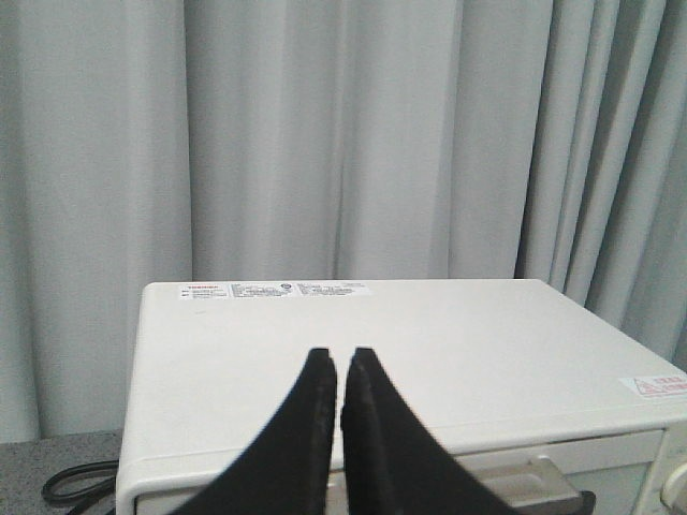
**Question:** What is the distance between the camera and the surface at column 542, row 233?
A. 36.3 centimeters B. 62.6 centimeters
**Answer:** B

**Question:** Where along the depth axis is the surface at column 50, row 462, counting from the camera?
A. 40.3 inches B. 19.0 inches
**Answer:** B

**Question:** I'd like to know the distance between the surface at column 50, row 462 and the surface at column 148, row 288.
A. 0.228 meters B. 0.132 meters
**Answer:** A

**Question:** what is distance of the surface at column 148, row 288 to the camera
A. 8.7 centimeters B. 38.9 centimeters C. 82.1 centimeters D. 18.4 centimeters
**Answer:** B

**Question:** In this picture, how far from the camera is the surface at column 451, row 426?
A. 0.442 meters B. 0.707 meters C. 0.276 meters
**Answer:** C

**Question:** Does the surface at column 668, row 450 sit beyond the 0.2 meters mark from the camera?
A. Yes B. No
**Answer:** A

